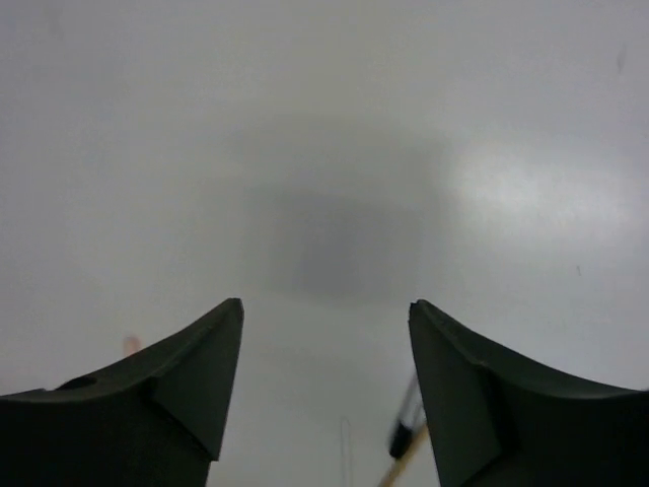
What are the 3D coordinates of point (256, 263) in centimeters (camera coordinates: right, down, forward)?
(-6.7, 1.3, 35.1)

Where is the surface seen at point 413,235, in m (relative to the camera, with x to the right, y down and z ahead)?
(0.064, -0.010, 0.315)

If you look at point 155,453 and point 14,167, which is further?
point 14,167

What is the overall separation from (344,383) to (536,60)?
0.293 metres

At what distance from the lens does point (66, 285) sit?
1.333ft

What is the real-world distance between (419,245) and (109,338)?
32.5 cm

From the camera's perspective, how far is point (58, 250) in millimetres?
401

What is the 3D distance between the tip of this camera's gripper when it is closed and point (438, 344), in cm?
5.2

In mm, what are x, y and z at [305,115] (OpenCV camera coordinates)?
(-21, -106, 317)

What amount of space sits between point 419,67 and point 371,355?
232 millimetres

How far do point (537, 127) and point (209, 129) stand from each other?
0.258 meters

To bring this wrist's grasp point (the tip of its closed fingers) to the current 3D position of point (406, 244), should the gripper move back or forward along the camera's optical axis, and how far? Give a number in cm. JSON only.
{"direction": "forward", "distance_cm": 16.9}

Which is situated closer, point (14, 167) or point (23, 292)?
point (14, 167)

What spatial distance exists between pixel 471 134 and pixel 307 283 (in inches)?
6.90

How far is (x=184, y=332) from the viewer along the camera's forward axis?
0.346ft

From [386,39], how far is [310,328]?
0.239m

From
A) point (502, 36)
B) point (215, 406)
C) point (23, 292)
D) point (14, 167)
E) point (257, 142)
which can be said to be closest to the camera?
point (215, 406)

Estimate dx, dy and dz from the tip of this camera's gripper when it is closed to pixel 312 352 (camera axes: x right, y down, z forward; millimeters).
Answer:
(-14, 71, 205)

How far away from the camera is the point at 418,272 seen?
320 mm

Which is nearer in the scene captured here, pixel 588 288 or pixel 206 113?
pixel 588 288

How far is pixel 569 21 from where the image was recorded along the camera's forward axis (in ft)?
0.870

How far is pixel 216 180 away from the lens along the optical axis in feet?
1.133

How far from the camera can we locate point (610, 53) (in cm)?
26.3

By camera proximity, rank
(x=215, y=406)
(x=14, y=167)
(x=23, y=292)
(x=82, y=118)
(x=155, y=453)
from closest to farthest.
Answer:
(x=155, y=453) < (x=215, y=406) < (x=82, y=118) < (x=14, y=167) < (x=23, y=292)

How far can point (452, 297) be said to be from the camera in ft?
1.041

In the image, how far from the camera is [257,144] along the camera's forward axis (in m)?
0.331

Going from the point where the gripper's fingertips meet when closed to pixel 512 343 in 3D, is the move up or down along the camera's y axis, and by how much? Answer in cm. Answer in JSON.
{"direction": "down", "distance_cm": 5.3}
